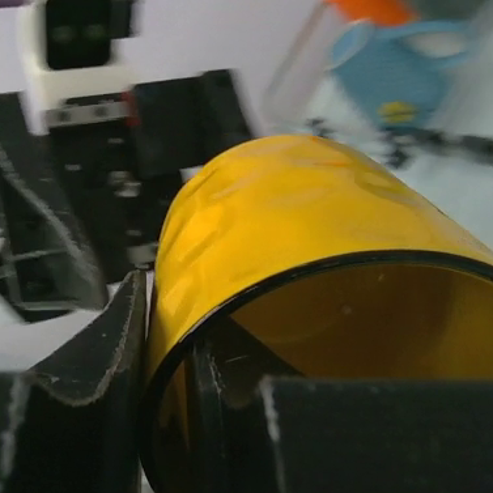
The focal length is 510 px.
The light blue cup at (396,83) measures 102 millimeters across.
Between the light blue cup at (396,83) and the yellow cup at (294,239), the lens is nearest to the yellow cup.
From the light blue cup at (396,83) to the yellow cup at (294,239) it is 430 millimeters.
